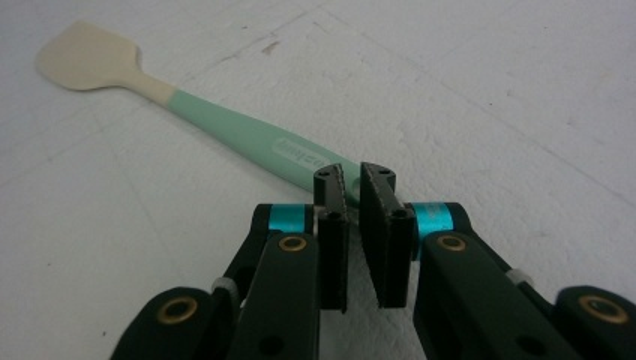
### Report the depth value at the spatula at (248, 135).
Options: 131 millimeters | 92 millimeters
131 millimeters

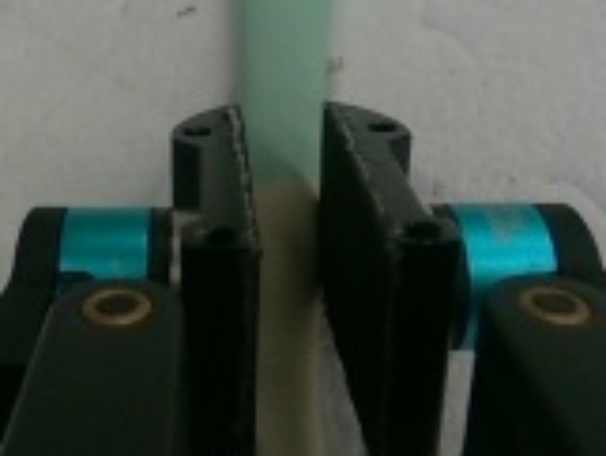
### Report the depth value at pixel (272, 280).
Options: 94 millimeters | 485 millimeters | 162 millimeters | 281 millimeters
94 millimeters

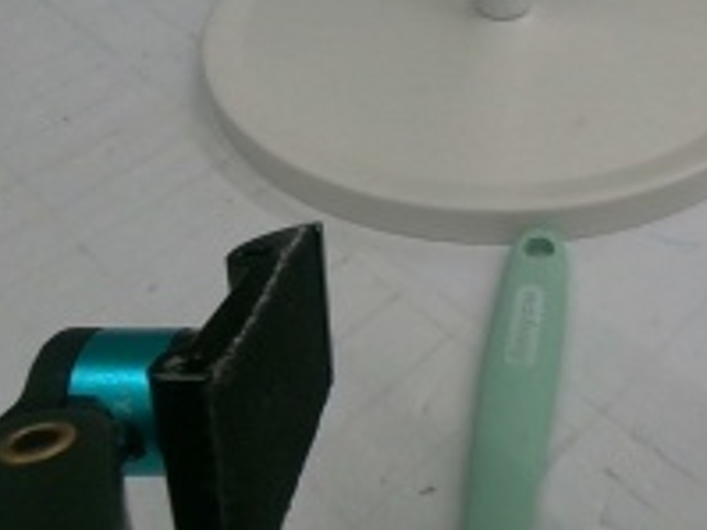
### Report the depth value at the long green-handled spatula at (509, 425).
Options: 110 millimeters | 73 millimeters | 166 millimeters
166 millimeters

